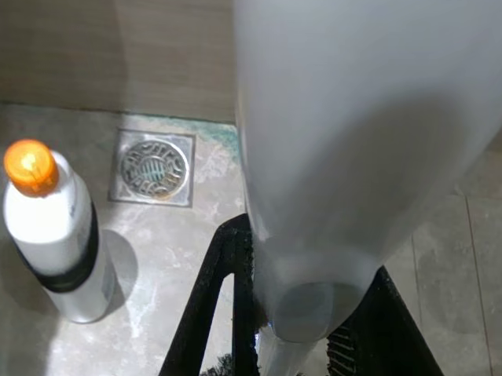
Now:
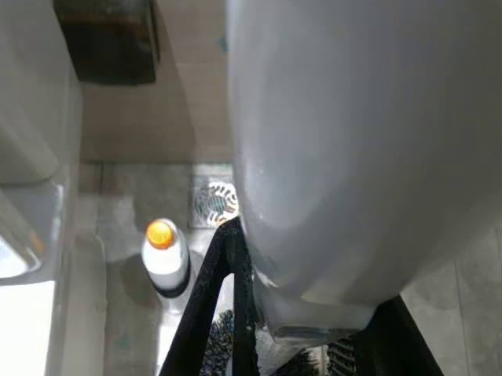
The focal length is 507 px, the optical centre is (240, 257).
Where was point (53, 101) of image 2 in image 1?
out of view
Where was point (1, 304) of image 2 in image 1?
out of view
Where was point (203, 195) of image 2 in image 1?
[133, 157]
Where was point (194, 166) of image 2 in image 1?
[124, 116]
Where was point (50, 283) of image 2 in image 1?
out of view
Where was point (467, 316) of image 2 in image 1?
[495, 345]
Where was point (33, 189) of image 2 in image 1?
out of view
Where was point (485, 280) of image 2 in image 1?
out of view
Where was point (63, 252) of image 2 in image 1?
out of view
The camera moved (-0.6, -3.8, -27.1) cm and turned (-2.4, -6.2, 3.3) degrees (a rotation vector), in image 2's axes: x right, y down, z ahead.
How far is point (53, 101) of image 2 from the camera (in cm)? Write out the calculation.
Match in image 1: out of view, so can't triangulate
Depth by eye ≈ 43.1 cm
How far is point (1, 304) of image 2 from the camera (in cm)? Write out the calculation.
Match in image 1: out of view, so can't triangulate
Depth by eye ≈ 42.7 cm
